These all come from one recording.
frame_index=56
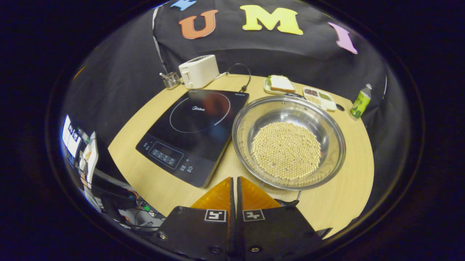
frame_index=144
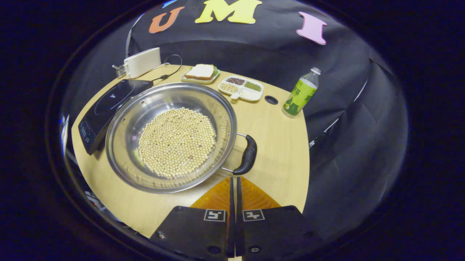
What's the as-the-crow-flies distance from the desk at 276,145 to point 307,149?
4.2 inches
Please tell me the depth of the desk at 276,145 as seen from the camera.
11.1 inches
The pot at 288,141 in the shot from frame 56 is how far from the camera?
10.9 inches
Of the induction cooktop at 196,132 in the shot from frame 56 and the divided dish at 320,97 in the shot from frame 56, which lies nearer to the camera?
The induction cooktop
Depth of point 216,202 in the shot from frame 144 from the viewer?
3.4 inches
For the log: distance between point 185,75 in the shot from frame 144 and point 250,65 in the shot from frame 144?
14.4 inches
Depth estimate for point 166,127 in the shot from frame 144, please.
9.4 inches
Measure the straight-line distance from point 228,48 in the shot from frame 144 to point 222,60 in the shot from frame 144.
3.9 inches
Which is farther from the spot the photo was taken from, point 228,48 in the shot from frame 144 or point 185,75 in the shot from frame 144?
Point 228,48 in the shot from frame 144
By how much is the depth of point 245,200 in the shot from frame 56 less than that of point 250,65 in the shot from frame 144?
17.7 inches
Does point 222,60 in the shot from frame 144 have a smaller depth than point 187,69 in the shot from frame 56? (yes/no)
No
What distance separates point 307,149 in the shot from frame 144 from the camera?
11.4 inches
